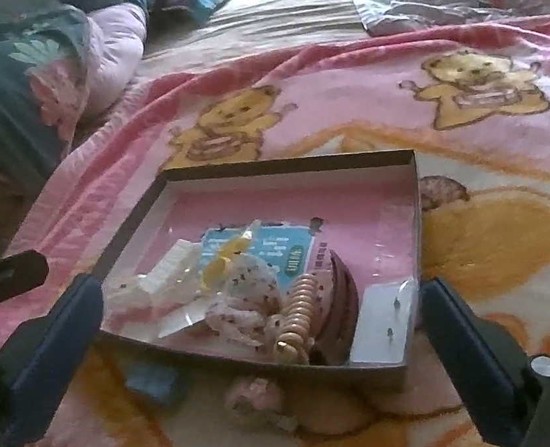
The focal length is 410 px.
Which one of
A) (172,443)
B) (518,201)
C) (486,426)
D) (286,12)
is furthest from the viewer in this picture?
(286,12)

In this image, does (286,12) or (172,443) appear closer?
(172,443)

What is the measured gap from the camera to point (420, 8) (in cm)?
68.5

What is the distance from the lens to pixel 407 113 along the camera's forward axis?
48.5cm

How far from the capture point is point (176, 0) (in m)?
1.167

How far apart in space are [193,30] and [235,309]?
1.117 metres

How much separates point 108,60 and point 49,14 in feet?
0.622

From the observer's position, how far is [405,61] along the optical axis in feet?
1.899

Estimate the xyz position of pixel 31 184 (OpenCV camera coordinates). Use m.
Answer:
(-0.387, -0.051, 0.557)

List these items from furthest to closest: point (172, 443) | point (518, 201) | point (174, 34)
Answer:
point (174, 34) > point (518, 201) > point (172, 443)

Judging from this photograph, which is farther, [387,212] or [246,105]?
[246,105]

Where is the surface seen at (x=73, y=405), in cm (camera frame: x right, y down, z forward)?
(-17.8, 17.1, 30.6)

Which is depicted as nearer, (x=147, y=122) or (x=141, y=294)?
(x=141, y=294)

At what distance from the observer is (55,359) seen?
0.087 metres

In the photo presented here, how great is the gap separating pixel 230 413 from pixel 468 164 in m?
0.329

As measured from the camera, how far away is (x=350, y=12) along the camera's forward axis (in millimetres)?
869

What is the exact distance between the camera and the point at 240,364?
270 millimetres

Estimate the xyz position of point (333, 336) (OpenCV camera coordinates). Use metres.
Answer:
(0.041, 0.079, 0.274)

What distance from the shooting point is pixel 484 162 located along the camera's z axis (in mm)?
381

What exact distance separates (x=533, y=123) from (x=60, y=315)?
0.487m

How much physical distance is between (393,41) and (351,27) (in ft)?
0.657

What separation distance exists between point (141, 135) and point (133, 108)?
95 mm

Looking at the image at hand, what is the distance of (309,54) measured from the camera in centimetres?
66.9
